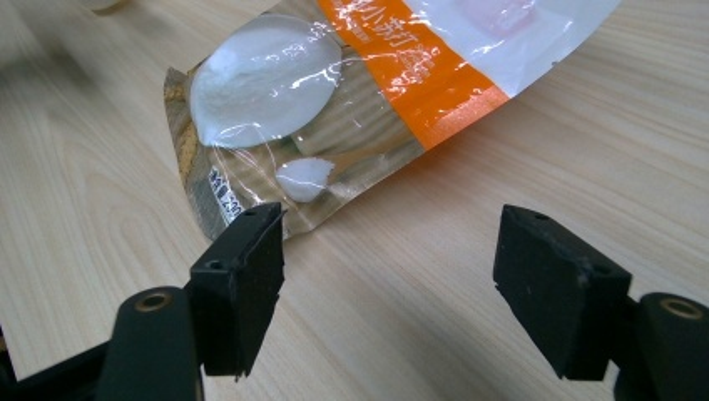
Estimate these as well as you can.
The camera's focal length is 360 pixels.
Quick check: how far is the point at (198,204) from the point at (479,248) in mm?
127
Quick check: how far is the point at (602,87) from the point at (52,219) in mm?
300
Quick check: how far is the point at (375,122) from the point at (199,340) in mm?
112
